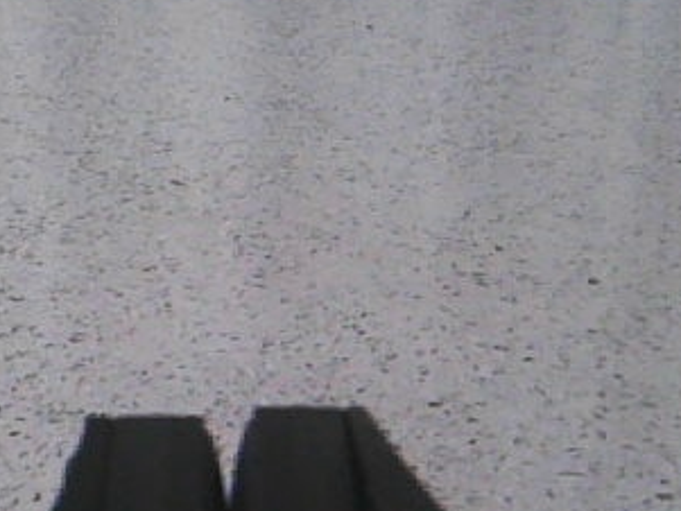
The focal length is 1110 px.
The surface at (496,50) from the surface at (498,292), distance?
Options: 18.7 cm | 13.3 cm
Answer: 18.7 cm
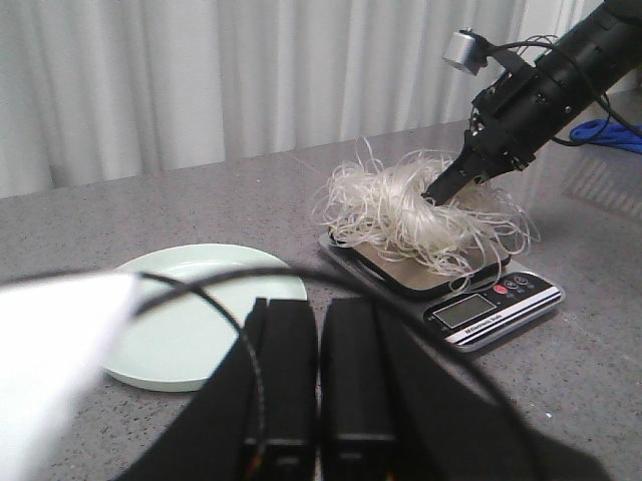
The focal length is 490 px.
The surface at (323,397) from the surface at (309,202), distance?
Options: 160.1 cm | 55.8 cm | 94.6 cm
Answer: 55.8 cm
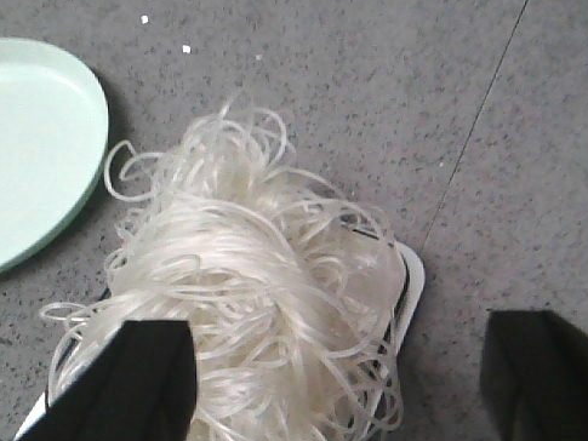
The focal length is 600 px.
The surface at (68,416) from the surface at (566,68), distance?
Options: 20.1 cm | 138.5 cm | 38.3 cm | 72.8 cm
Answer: 38.3 cm
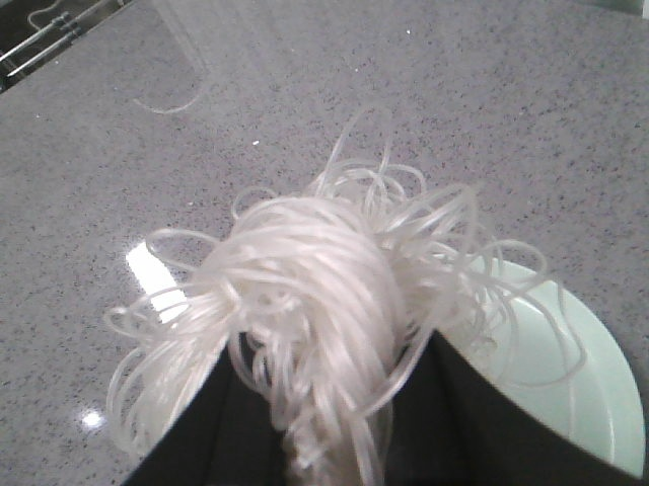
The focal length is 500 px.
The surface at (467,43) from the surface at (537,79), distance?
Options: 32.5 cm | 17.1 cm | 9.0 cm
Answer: 9.0 cm
